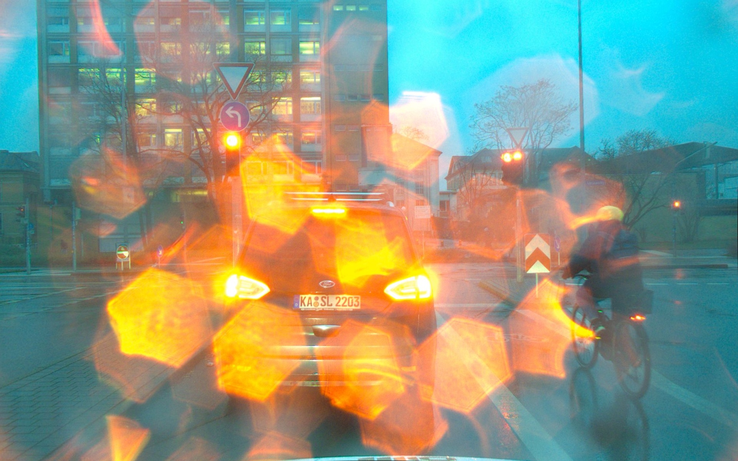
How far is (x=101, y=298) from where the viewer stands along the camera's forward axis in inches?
1094

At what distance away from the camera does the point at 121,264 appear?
28.2 meters

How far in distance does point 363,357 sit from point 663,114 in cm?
944

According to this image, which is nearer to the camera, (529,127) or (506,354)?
(506,354)

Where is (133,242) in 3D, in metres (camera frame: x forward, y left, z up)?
(28.53, 11.08, -0.67)

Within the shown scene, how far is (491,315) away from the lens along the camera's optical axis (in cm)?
1249

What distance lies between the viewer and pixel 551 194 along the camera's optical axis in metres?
15.4

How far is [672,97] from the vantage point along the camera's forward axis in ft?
38.0

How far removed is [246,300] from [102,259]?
25935 mm

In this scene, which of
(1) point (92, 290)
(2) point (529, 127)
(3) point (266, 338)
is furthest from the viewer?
(1) point (92, 290)

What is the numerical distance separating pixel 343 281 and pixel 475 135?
11.6 meters

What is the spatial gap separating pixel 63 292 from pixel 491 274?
71.9 ft

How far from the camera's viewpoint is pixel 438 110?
15721 mm

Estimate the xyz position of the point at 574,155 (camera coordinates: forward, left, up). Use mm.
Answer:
(12288, -3952, 1342)

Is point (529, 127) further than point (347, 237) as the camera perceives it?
Yes

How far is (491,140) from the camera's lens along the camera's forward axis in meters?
12.6

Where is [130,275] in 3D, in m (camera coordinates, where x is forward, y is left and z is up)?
(28.42, 11.20, -2.12)

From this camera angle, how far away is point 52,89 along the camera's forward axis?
76.6 meters

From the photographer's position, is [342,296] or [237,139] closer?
[342,296]

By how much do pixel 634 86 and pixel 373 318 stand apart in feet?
30.5

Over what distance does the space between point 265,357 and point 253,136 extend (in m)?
8.61

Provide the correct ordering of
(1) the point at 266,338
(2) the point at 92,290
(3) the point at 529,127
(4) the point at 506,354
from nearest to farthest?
(1) the point at 266,338 → (4) the point at 506,354 → (3) the point at 529,127 → (2) the point at 92,290

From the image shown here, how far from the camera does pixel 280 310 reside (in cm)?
472
